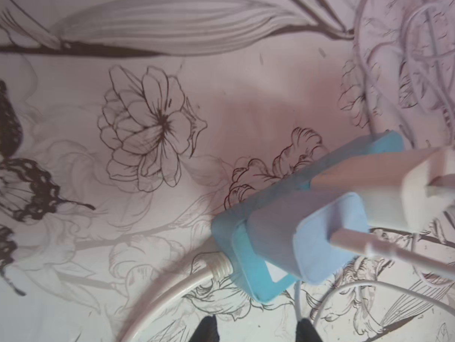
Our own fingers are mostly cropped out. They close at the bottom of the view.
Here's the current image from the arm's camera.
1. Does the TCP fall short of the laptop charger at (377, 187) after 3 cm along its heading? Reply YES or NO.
YES.
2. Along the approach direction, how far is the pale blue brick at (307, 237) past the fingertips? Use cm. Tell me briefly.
About 1.9 cm along the axis.
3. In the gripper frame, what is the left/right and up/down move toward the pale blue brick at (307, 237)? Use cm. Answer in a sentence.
The in-plane displacement from the gripper axis to the pale blue brick at (307, 237) amounts to 1.9 cm to the right and 2.7 cm up.
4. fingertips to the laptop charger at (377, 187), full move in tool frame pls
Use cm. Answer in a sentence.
Using the gripper's own axes, the move from the fingertips to the laptop charger at (377, 187) is 5.4 cm to the right, 3.7 cm up and 4.1 cm forward.
